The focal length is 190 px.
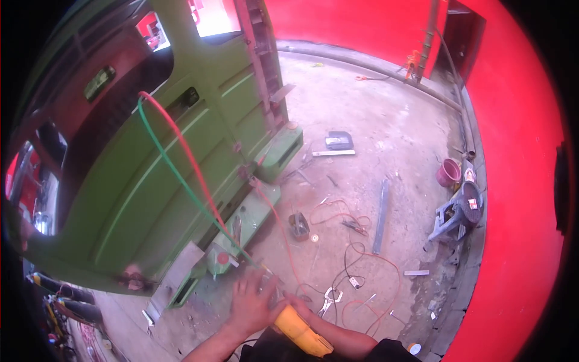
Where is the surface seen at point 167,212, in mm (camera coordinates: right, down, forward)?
(-545, 109, 706)

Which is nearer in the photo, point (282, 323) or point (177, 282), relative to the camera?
point (282, 323)

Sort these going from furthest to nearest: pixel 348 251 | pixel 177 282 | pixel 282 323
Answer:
pixel 348 251
pixel 177 282
pixel 282 323

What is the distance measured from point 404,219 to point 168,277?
1844 mm

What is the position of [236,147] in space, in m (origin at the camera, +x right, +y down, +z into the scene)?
(-0.260, -0.211, 0.910)

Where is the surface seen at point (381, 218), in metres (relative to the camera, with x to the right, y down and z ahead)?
(0.824, 0.264, 1.446)

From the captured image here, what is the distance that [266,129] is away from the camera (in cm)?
103.5

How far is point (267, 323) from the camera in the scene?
30.1cm

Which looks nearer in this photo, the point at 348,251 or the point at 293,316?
the point at 293,316

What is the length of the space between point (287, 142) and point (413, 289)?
5.139 ft

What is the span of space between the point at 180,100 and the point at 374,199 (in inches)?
63.84

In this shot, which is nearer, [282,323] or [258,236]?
[282,323]

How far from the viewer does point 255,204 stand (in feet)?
4.160

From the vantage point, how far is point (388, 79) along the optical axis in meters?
2.347

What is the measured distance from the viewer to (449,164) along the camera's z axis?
130.2cm

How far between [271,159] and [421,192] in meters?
1.507

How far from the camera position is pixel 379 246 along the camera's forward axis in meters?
1.335

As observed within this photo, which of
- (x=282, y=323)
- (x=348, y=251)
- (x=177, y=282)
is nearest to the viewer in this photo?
(x=282, y=323)

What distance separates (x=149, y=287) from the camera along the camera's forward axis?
2.229ft

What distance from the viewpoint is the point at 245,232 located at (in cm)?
114.9

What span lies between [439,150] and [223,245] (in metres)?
2.557

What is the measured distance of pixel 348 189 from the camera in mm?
1606

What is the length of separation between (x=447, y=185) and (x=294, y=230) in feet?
5.854
